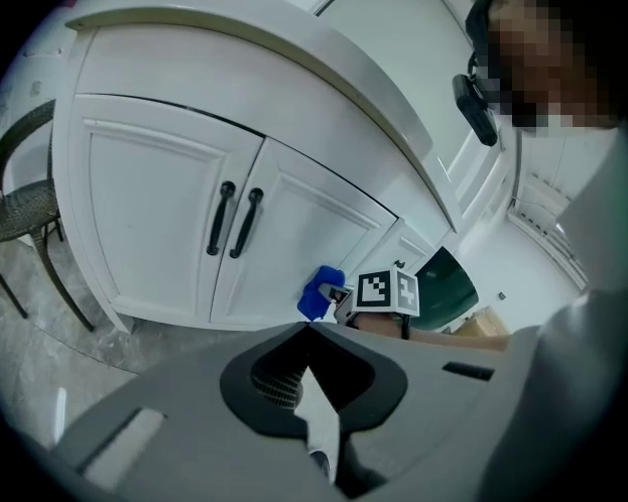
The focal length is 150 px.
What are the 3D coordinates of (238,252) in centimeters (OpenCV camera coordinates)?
(-11.3, 0.3, 21.4)

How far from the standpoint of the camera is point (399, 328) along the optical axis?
7.36 inches

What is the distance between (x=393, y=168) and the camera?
0.748 feet

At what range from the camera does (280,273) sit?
305 millimetres

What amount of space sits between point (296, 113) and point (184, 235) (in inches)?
9.02

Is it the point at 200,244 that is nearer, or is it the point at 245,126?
the point at 245,126

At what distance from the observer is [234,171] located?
16.3 centimetres

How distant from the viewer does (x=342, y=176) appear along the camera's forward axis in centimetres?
21.4

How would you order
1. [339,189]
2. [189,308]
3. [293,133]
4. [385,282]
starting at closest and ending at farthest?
[293,133] < [385,282] < [339,189] < [189,308]

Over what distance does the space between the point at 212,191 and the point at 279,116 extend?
0.408ft

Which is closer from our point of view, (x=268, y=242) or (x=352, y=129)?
(x=352, y=129)

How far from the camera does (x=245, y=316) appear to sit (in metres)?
0.367

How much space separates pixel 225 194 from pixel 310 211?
127 millimetres

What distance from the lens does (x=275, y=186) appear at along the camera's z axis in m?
0.193

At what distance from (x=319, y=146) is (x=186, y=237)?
23.3 centimetres

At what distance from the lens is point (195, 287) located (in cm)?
25.6

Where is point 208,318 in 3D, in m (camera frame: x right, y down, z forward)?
(-0.273, 0.176, 0.329)

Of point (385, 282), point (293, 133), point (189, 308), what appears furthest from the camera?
point (189, 308)

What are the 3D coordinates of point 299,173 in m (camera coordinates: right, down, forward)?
(-0.019, -0.105, 0.192)

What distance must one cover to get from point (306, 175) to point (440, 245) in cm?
55.1

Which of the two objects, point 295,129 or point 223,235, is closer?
point 295,129

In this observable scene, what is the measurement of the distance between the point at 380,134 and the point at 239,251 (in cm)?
27.5

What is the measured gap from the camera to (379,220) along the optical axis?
11.60 inches
